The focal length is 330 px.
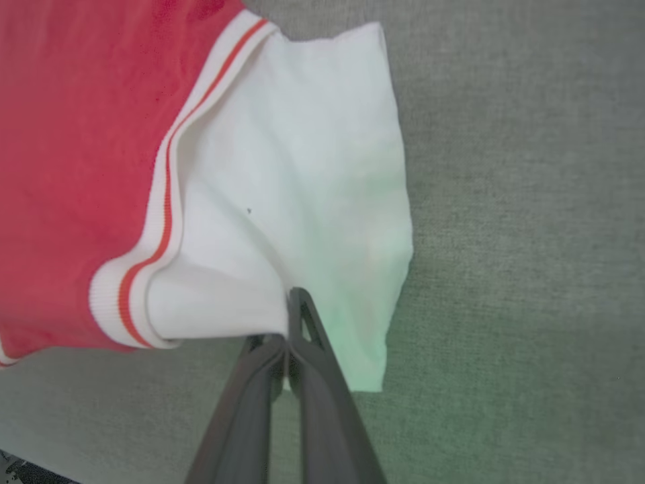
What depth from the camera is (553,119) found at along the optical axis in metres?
0.129

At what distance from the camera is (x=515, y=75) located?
132 mm

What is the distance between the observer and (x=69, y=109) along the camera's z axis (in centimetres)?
15.5

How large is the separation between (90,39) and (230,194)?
0.127 meters

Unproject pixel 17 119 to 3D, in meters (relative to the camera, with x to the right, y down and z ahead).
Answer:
(-0.175, -0.071, 0.164)

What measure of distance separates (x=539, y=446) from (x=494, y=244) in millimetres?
72

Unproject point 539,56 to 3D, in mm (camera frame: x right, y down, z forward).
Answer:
(80, -69, 131)

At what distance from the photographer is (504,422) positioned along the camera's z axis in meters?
0.126

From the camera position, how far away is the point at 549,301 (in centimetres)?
12.5

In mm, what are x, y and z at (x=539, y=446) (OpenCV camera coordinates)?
(76, 72, 123)

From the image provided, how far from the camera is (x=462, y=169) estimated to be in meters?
0.133

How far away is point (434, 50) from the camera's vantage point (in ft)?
0.452

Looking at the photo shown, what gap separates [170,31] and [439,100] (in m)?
0.120

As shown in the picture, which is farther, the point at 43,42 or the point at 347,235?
the point at 43,42

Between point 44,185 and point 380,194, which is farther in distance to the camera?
point 44,185

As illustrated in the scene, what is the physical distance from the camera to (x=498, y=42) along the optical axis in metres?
0.134

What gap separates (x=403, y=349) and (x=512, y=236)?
0.057 meters

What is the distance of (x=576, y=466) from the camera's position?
121mm

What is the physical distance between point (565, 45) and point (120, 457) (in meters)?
0.269

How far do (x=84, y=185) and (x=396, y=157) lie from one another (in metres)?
0.147
